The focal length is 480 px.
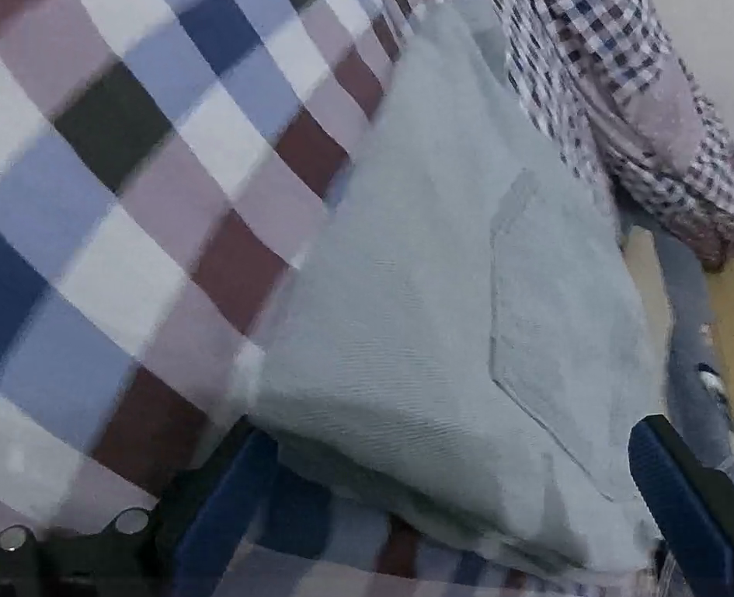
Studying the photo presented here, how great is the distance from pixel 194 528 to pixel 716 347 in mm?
1282

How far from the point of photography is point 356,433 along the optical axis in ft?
0.41

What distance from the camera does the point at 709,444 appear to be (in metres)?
0.69

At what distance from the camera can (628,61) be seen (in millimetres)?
751

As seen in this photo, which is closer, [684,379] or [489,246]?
[489,246]

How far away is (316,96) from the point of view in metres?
0.15

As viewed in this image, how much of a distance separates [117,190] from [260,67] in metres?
0.06

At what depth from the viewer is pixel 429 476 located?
0.14 m

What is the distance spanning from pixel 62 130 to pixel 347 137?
100 millimetres

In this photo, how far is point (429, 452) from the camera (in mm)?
134

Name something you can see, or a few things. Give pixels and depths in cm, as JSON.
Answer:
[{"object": "shorts", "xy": [459, 311], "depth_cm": 16.6}]

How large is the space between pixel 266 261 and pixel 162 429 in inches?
2.10

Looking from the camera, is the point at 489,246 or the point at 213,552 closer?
the point at 213,552

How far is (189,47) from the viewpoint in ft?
0.36

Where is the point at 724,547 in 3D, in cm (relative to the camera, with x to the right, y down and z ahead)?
(5.6, 4.2, 5.4)

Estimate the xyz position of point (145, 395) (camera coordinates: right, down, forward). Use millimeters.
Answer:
(-50, 21, 96)

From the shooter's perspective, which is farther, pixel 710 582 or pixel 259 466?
pixel 259 466

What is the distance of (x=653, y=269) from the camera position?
61.3 centimetres
